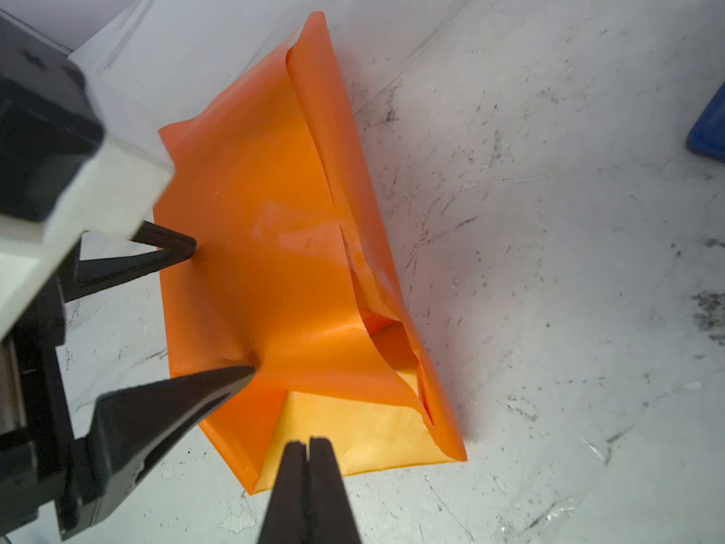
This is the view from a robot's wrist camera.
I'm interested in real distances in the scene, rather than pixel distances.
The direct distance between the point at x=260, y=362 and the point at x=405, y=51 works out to 21.3 cm.
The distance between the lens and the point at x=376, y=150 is 24.9 cm.
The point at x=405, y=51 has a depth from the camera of 24.7 cm.
